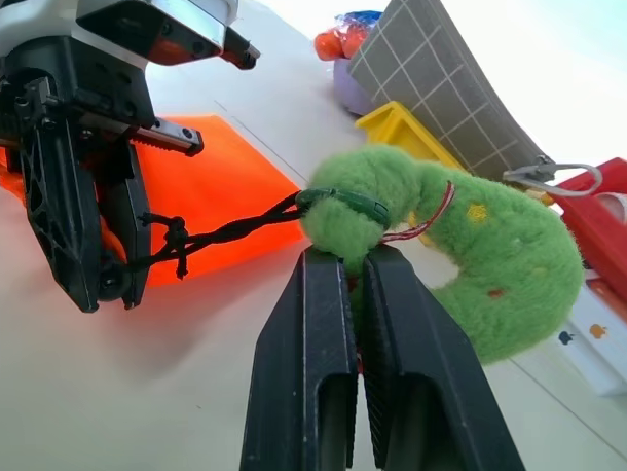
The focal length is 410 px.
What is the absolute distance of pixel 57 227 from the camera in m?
0.140

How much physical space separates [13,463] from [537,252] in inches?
7.04

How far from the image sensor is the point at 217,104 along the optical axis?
418 millimetres

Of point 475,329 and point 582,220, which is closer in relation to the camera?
point 475,329

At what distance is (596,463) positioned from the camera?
0.837 feet

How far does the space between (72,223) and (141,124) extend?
2.32 inches

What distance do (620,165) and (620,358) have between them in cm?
21.6

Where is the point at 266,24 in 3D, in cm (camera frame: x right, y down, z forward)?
(-8.5, -38.5, 73.0)

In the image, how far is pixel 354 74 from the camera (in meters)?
0.451

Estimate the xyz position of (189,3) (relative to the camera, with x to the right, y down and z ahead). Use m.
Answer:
(-0.046, -0.086, 0.147)

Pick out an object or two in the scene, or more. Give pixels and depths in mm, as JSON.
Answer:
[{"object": "green fuzzy tag", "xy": [464, 252], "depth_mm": 110}]

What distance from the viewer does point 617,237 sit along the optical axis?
320 millimetres

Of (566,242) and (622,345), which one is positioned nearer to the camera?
(566,242)

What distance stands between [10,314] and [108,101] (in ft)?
0.327

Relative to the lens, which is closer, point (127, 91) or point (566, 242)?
point (566, 242)

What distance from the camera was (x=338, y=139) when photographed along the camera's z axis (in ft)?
1.575

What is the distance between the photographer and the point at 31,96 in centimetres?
14.8

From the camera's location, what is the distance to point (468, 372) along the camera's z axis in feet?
0.204
